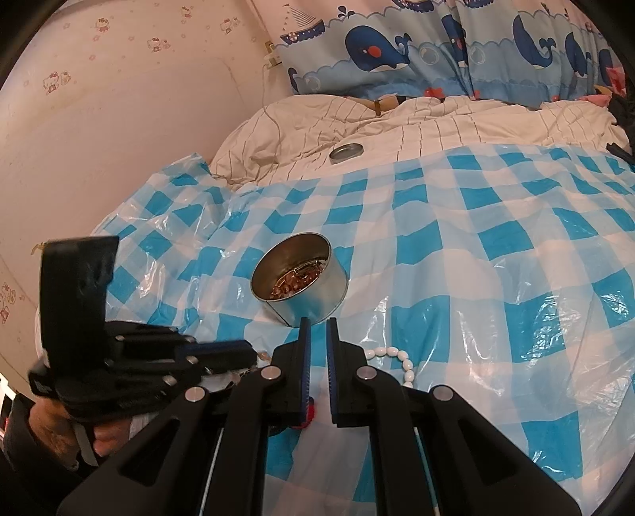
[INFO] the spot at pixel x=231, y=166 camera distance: 28 inches
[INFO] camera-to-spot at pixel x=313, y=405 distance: 7 inches
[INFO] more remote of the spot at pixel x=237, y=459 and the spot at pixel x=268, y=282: the spot at pixel x=268, y=282
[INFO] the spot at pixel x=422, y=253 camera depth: 9 inches
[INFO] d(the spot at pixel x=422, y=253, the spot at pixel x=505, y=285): 4 inches
